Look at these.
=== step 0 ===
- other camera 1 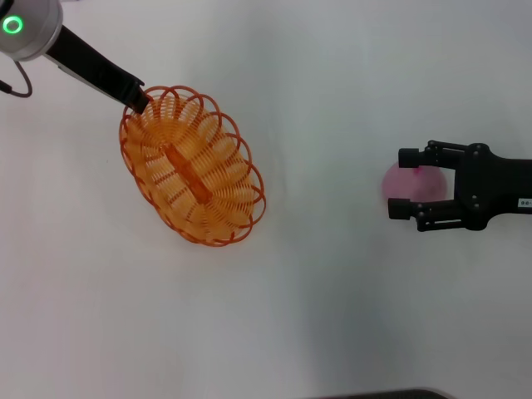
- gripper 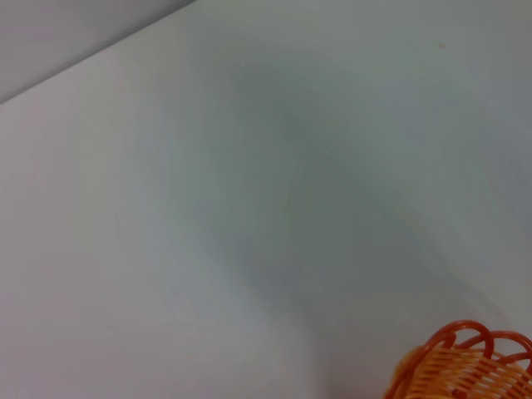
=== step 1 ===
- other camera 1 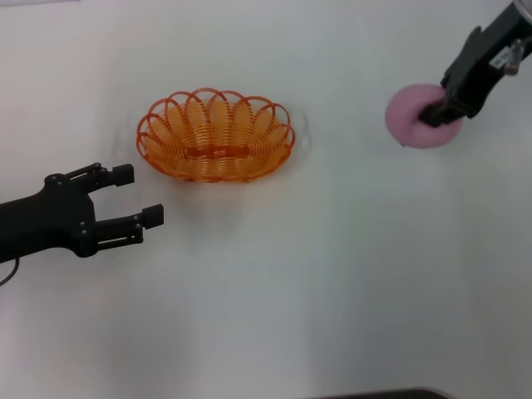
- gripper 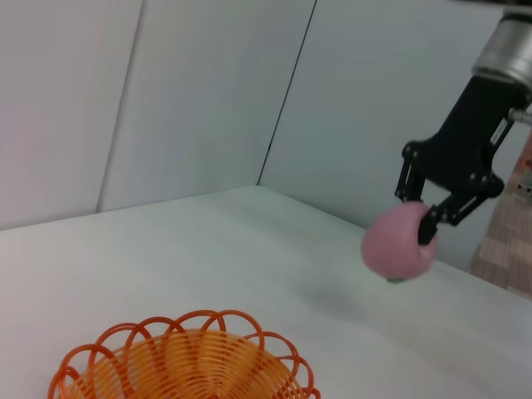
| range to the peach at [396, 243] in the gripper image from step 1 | 41.2 centimeters |
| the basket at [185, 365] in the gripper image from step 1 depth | 33.5 centimeters |
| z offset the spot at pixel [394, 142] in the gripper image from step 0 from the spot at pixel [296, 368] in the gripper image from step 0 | 7.2 centimeters |
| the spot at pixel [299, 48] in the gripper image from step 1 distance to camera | 86.0 centimeters |
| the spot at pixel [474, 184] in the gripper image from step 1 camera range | 37.5 centimeters |
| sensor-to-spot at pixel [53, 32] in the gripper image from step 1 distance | 44.6 centimeters |
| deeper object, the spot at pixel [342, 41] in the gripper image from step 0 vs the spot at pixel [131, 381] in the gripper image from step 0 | The spot at pixel [342, 41] in the gripper image from step 0 |
